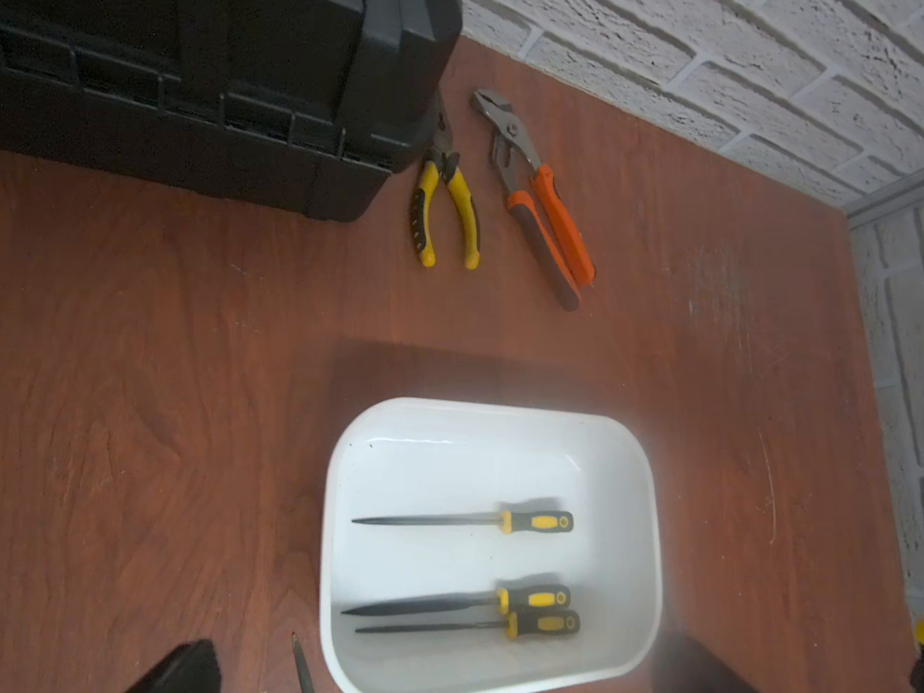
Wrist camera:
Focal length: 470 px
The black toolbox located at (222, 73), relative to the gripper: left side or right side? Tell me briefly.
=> My answer: left.
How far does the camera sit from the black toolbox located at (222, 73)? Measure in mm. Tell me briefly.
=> I'd estimate 217 mm.
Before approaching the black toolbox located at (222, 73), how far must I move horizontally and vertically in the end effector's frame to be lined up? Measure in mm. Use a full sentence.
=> It's 99 mm left and 110 mm up in the gripper's frame.
